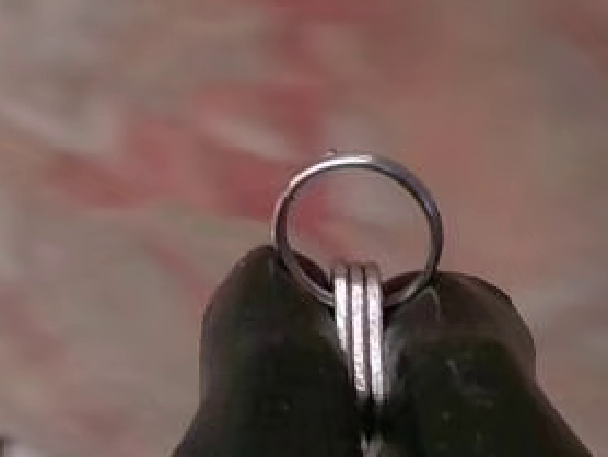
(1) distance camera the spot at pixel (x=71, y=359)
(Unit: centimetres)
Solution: 43.9 cm
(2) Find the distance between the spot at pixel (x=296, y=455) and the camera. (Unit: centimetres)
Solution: 6.3 cm
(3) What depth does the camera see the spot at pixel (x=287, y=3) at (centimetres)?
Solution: 17.7 cm
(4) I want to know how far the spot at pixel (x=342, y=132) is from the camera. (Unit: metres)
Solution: 0.197 m
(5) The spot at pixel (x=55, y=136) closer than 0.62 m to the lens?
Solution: yep
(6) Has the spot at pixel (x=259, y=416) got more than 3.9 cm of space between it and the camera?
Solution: yep
